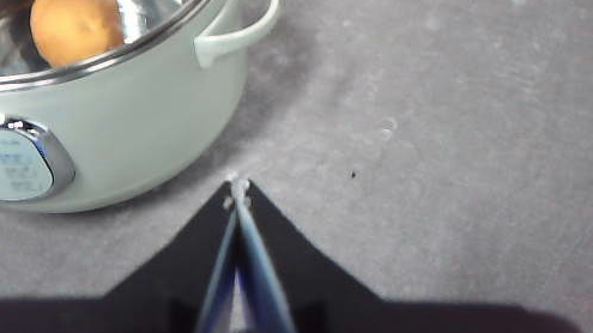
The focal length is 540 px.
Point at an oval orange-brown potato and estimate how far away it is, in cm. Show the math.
Position in the image: (76, 13)
Edges: (31, 29), (115, 1)
Size in pixels = √((115 - 31)² + (29 - 1)²) = 89 px
Physical size ≈ 6.0 cm
Depth = focal length · physical size / size in pixels = 540 · 6.0 / 89 = 36.4 cm
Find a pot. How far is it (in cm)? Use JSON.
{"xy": [11, 131], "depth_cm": 28.6}
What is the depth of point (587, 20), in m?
0.472
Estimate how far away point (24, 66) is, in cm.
43.3
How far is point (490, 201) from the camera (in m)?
0.358
